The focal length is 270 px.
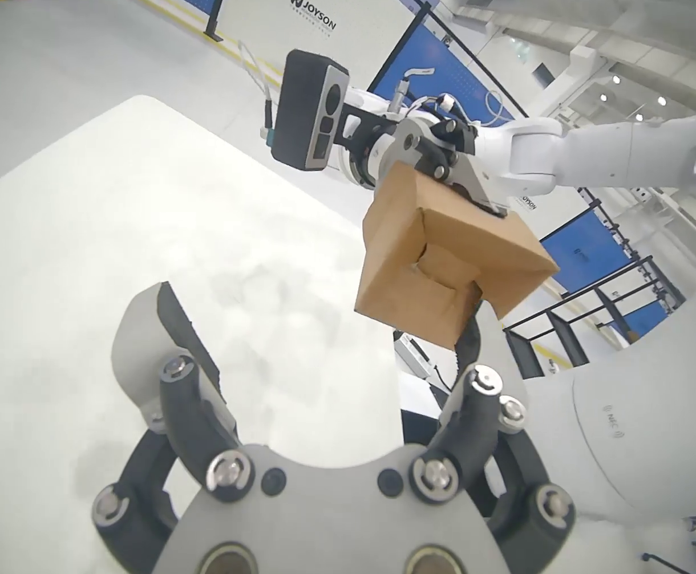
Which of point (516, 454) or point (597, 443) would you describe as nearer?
point (516, 454)

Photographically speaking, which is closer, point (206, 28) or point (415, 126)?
point (415, 126)

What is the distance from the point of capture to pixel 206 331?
316 millimetres

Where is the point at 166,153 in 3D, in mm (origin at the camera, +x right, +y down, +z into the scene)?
(-295, -218, 421)

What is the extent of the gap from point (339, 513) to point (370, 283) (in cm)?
12.6

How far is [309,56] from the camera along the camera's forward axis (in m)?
0.156

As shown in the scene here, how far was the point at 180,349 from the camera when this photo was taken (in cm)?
8.1

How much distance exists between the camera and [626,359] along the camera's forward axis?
13.48 inches

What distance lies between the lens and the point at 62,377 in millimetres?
211

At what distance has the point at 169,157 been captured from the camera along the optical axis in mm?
422

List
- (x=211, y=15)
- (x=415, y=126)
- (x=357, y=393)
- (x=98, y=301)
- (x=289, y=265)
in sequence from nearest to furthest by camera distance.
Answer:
(x=415, y=126), (x=98, y=301), (x=357, y=393), (x=289, y=265), (x=211, y=15)

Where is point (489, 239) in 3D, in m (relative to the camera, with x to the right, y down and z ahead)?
(0.072, -0.024, 0.141)

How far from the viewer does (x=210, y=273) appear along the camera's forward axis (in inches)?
14.27

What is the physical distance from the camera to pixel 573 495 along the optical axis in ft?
1.085

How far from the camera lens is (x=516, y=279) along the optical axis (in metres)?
0.154

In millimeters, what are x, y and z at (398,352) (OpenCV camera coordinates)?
(259, 337, 1412)

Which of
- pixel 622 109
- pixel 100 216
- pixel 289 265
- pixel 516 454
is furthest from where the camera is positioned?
pixel 622 109

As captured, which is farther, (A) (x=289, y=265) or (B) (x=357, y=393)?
(A) (x=289, y=265)

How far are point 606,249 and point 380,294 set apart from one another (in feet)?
15.461

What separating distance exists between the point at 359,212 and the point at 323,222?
4.991 feet

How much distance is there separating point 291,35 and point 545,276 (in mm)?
2970

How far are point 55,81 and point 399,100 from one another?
1732 millimetres

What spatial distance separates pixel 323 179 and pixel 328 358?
186.3 centimetres
